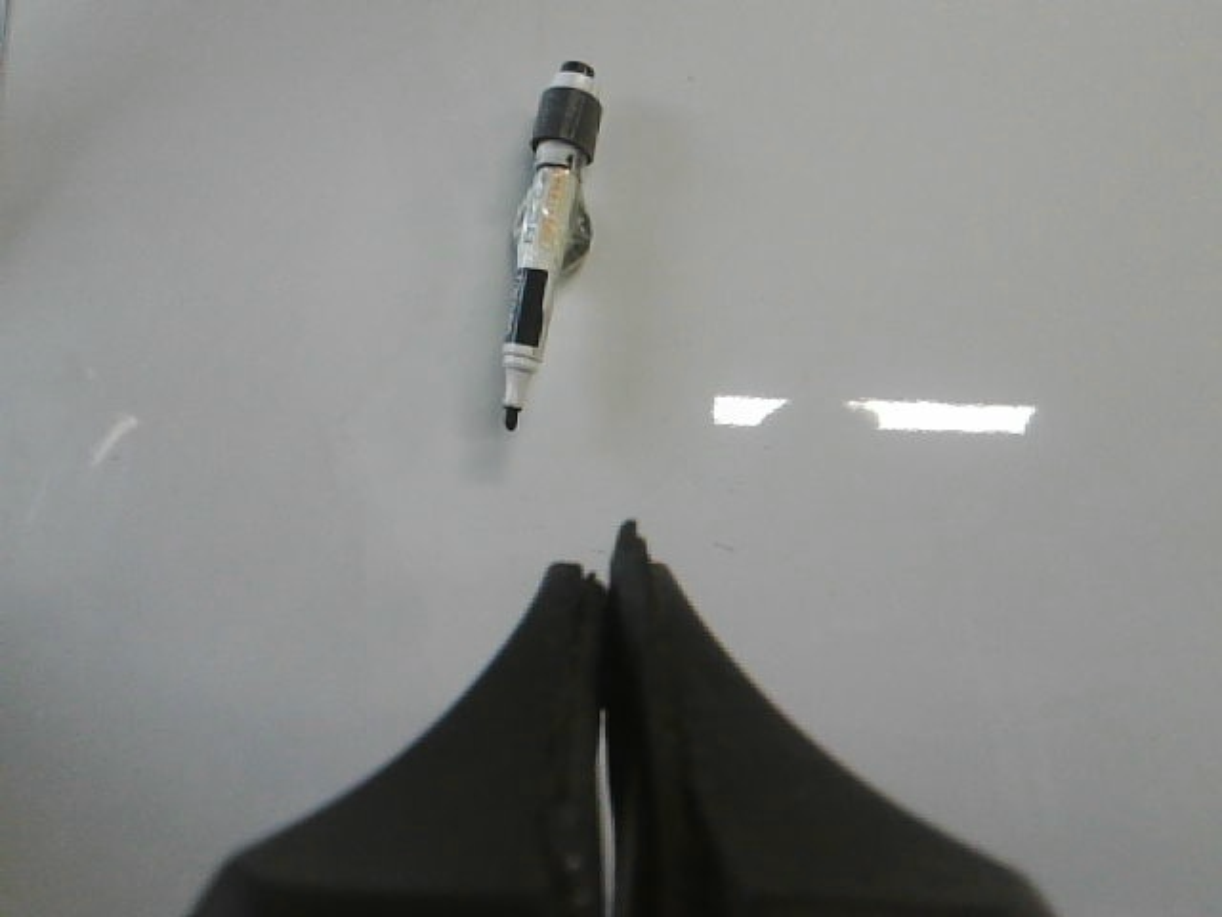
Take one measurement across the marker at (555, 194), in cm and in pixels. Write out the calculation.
True size ≈ 11.2 cm
Edges: (540, 362), (567, 61)
Apparent size = √((567 − 540)² + (362 − 61)²) = 302 px
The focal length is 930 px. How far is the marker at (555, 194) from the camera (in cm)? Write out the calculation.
Distance = focal length × true size / apparent size = 930 × 11.2 / 302 = 34.5 cm
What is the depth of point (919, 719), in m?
0.344
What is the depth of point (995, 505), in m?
0.348
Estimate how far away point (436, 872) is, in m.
0.056
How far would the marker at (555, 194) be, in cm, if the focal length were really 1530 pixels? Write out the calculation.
Distance = focal length × true size / apparent size = 1530 × 11.2 / 302 = 56.7 cm
